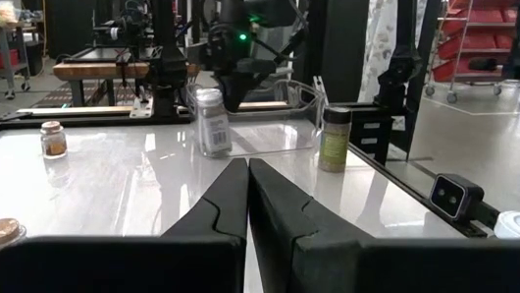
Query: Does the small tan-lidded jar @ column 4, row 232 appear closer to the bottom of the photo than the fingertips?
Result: Yes.
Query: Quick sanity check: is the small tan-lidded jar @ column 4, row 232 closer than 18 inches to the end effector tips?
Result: yes
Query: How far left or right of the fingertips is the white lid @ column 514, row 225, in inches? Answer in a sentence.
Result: Compared with the fingertips, the white lid @ column 514, row 225 sits off to the side by 11.5 inches right.
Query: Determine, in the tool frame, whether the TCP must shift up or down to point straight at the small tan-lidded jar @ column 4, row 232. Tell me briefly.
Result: Move the gripper down.
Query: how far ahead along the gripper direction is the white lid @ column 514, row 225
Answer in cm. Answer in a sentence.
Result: Counting only the direction the gripper points, the white lid @ column 514, row 225 is ahead of the jaw tips by 17.1 centimetres.
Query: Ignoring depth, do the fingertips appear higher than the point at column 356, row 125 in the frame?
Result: No.
